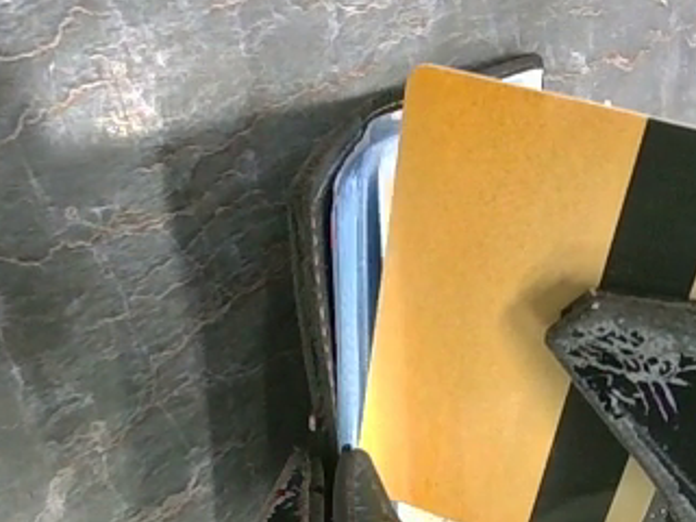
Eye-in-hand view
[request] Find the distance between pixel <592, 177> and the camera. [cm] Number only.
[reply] 12.8
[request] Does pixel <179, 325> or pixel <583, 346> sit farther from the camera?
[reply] pixel <179, 325>
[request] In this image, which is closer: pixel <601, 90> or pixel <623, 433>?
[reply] pixel <623, 433>
